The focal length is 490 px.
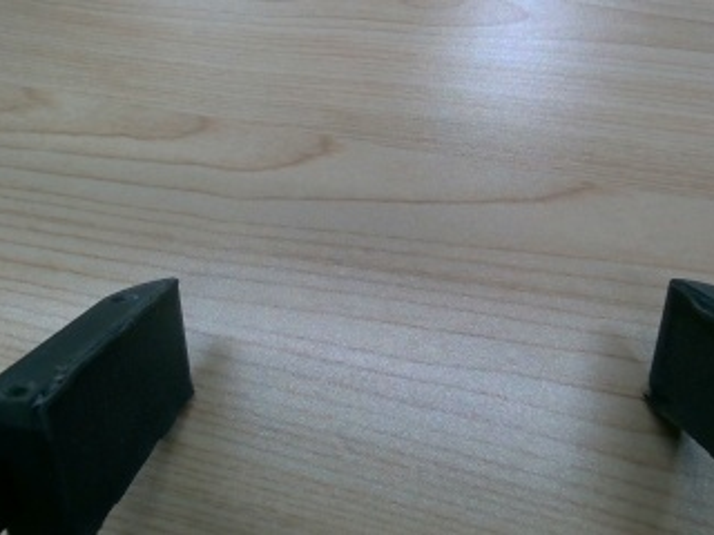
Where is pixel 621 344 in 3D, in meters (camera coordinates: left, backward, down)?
(-0.055, -0.098, 0.016)

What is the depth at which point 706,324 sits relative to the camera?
70 mm

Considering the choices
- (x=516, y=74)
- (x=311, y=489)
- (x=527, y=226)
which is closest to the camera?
(x=311, y=489)

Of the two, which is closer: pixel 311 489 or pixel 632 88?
pixel 311 489

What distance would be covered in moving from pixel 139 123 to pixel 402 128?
0.071 meters

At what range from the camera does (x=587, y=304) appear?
0.336 feet

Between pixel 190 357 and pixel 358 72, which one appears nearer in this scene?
pixel 190 357

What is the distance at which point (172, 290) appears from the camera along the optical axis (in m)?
0.081

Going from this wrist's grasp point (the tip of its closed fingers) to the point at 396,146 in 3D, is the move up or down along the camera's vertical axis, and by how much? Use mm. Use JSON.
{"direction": "up", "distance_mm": 38}

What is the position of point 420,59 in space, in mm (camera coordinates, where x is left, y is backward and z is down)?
(-19, -139, -60)

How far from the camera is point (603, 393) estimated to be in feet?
0.308

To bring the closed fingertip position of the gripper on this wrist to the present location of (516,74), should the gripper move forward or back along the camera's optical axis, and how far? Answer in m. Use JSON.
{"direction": "forward", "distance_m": 0.023}

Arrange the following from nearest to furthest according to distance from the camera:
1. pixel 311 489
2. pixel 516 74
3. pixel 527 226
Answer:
pixel 311 489, pixel 527 226, pixel 516 74

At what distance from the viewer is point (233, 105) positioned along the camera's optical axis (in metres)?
0.134

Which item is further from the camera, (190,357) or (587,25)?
(587,25)

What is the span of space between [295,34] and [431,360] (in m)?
0.107

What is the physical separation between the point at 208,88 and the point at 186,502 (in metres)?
0.106

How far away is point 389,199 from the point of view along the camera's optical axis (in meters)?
0.118

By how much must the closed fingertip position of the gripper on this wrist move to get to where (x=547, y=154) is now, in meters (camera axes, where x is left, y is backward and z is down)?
(-0.035, -0.010, -0.035)

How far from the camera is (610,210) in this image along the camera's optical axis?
0.113 m

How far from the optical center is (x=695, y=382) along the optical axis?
73 mm

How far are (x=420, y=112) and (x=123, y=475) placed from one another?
4.18 inches

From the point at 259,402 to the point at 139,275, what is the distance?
4.2cm

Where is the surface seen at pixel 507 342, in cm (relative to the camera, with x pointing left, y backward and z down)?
(-3.1, -10.0, 1.6)

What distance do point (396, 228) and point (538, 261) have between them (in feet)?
0.109

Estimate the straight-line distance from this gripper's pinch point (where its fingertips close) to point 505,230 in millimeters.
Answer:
26

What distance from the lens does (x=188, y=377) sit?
0.094 metres
